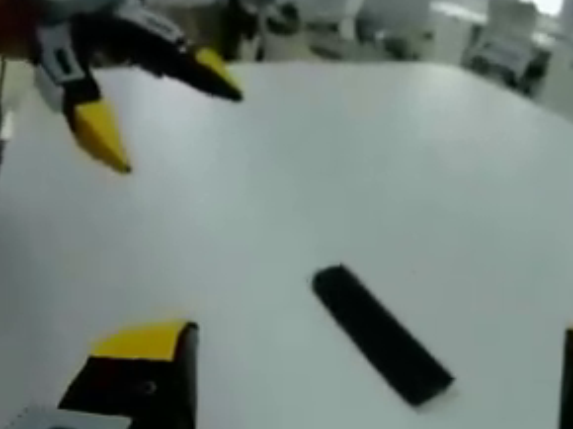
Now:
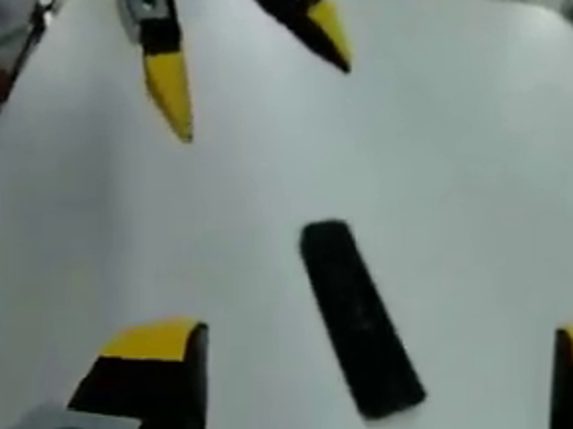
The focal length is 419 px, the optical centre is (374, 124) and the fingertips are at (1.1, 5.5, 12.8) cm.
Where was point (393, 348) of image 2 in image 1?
[415, 350]
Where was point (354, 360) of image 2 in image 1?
[383, 361]
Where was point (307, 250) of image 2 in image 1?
[320, 289]
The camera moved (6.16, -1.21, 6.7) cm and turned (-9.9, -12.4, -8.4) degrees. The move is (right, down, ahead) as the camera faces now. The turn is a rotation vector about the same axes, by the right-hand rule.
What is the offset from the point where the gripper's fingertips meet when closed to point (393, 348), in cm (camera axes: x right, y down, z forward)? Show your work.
In image 1: (415, 350)
Lens distortion: significant, but it mostly cancels in the depth
With the camera's turn undone = (415, 350) rotated by (9.9, 12.4, 8.4) degrees = (475, 280)
Disparity in x = 475 - 393 = 82 px
Pixels from centre = 475 - 374 = 101 px
Depth = (focal length * move right - pixels from centre * move ahead) / disparity = (419 * 6.16 - 101 * 6.7) / 82 = (2581.04 - 676.7) / 82 = 1904.34 / 82 = 23.2 cm
Right of the camera ≈ 1.1 cm
Down from the camera ≈ 13.8 cm
From the fingertips = (right, down, depth) - fingertips = (1.1, 13.8, 23.2) - (1.1, 5.5, 12.8) = (0.0, 8.3, 10.4) cm
Between the fingers? no
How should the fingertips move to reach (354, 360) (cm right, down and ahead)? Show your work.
In image 1: (383, 361)
Lens distortion: significant, but it mostly cancels in the depth
With the camera's turn undone = (383, 361) rotated by (9.9, 12.4, 8.4) degrees = (443, 282)
Disparity in x = 443 - 354 = 89 px
Pixels from centre = 443 - 374 = 69 px
Depth = (focal length * move right - pixels from centre * move ahead) / disparity = (419 * 6.16 - 69 * 6.7) / 89 = (2581.04 - 462.3) / 89 = 2118.74 / 89 = 23.8 cm
Right of the camera ≈ -1.3 cm
Down from the camera ≈ 15.1 cm
From the fingertips = (right, down, depth) - fingertips = (-1.3, 15.1, 23.8) - (1.1, 5.5, 12.8) = (-2.4, 9.6, 11.0) cm
Between the fingers? no
